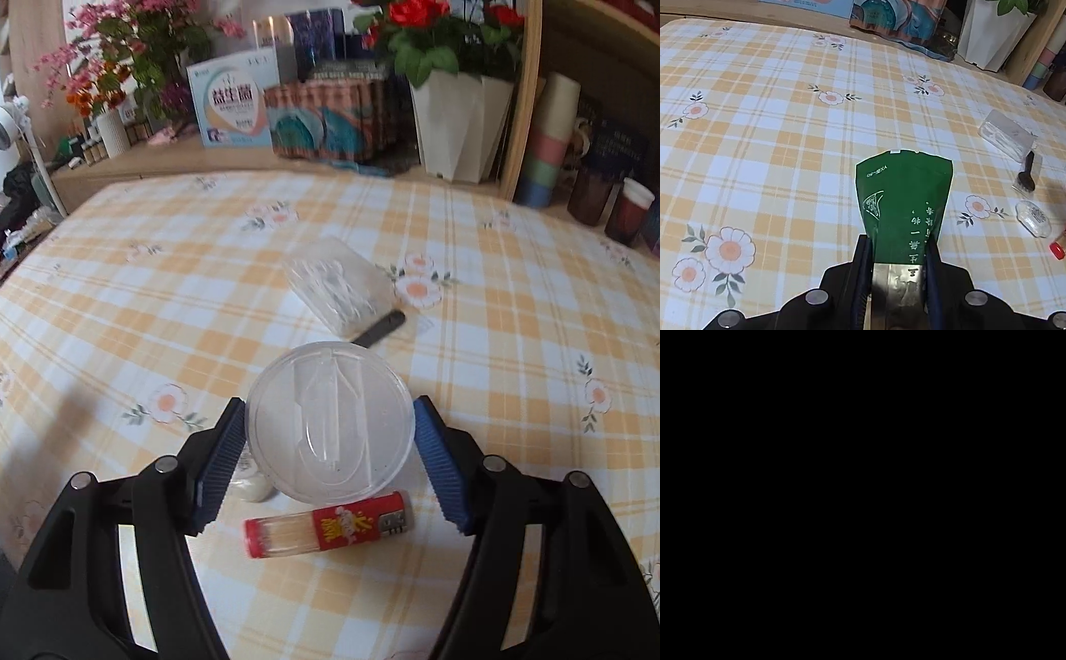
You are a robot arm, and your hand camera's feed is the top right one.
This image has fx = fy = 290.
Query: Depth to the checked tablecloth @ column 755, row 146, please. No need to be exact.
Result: Roughly 11in.
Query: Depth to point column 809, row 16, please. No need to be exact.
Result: Roughly 25in.
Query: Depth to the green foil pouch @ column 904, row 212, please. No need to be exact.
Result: Roughly 5in.
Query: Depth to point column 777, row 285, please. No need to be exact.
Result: Roughly 7in.
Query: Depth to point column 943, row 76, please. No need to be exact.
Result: Roughly 19in.
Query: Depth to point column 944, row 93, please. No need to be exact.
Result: Roughly 18in.
